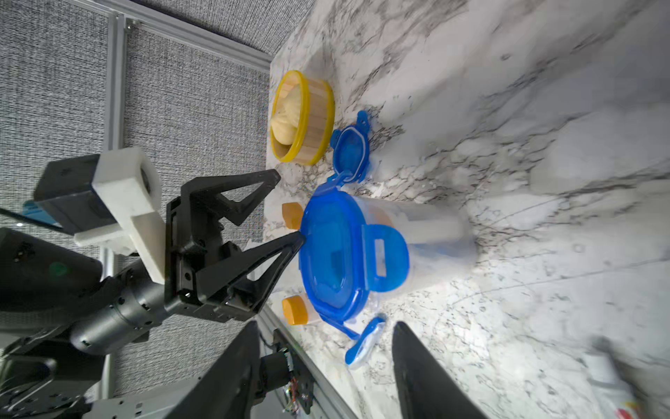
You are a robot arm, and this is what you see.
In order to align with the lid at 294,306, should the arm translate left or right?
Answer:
I'd say left.
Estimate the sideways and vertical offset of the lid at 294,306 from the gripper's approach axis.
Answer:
The gripper should go 4.0 cm to the left and 14.1 cm down.
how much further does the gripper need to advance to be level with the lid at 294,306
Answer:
The lid at 294,306: 13.7 cm.
